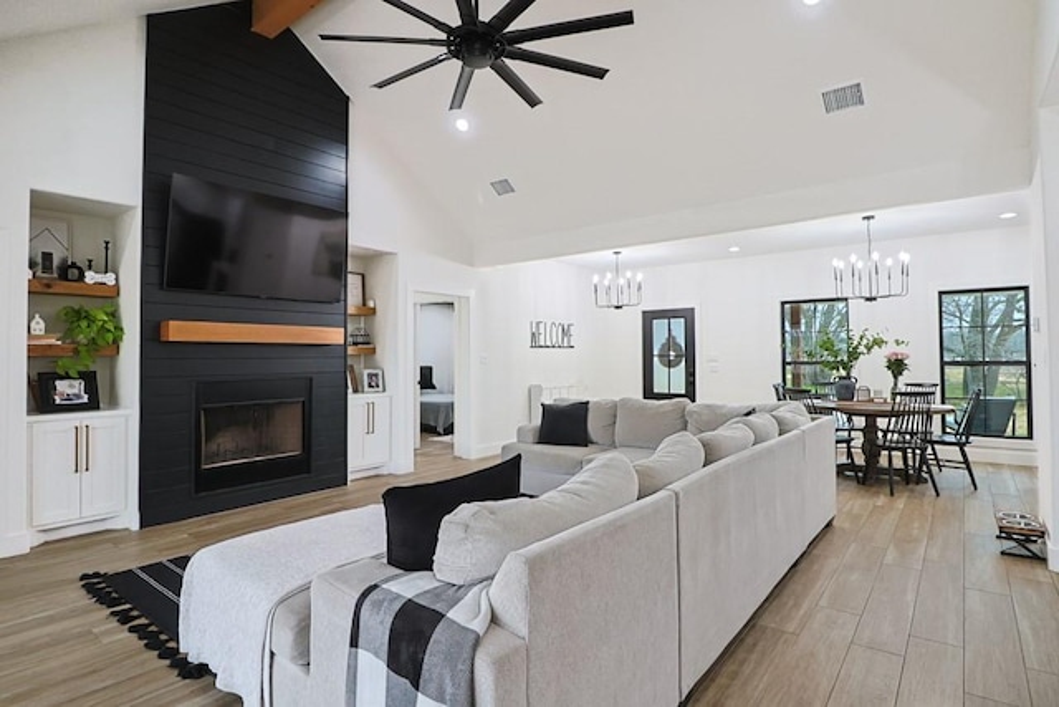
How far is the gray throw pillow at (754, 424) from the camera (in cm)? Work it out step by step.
Edges: (725, 425), (771, 416)
Physical size ~ 26.9 cm
Size in pixels = sqrt((771 - 725)**2 + (425 - 416)**2) = 47 px
Focal length ~ 580 px
Distance = focal length * physical size / size in pixels = 580 * 26.9 / 47 = 332.0 cm
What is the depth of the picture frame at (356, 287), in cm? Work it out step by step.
Edges: (355, 271), (355, 306)
Physical size ~ 38.8 cm
Size in pixels = 306 - 271 = 35 px
Distance = focal length * physical size / size in pixels = 580 * 38.8 / 35 = 643.0 cm
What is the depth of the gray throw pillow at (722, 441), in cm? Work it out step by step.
Edges: (703, 450), (753, 433)
Physical size ~ 25.1 cm
Size in pixels = sqrt((753 - 703)**2 + (450 - 433)**2) = 53 px
Distance = focal length * physical size / size in pixels = 580 * 25.1 / 53 = 274.7 cm
